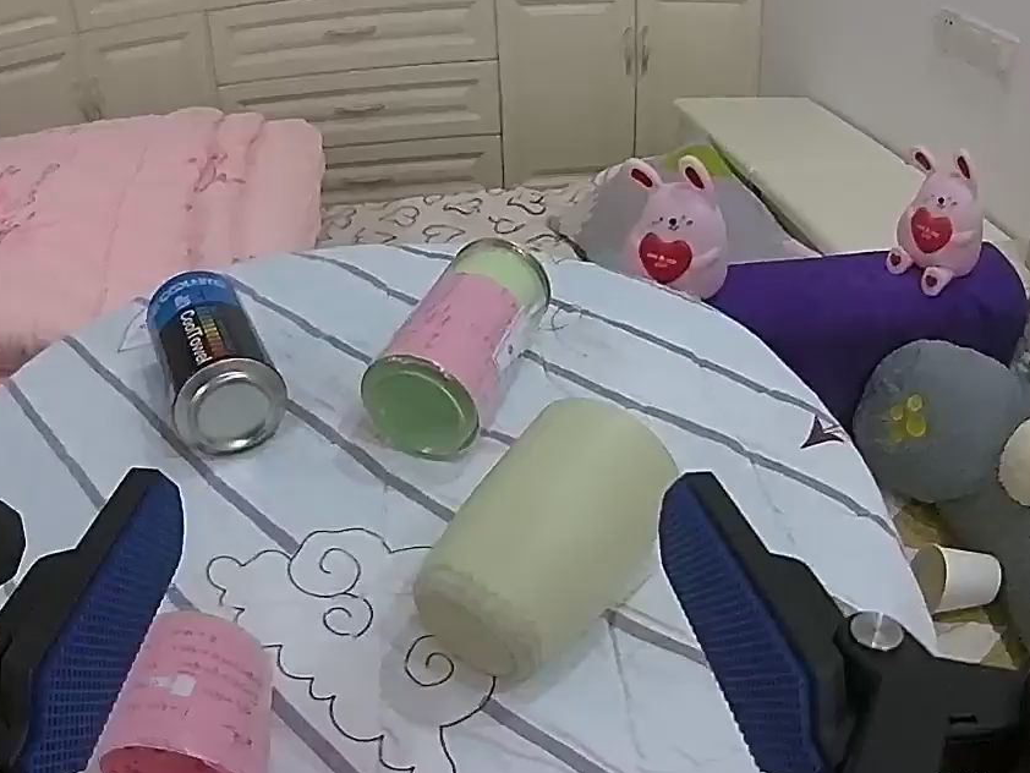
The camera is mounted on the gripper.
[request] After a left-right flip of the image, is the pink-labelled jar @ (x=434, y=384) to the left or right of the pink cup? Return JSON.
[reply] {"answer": "left"}
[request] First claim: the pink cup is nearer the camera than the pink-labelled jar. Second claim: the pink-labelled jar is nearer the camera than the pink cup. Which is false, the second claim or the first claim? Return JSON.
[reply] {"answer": "the second claim"}
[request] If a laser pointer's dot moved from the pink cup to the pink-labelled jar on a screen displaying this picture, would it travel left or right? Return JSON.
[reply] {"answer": "right"}
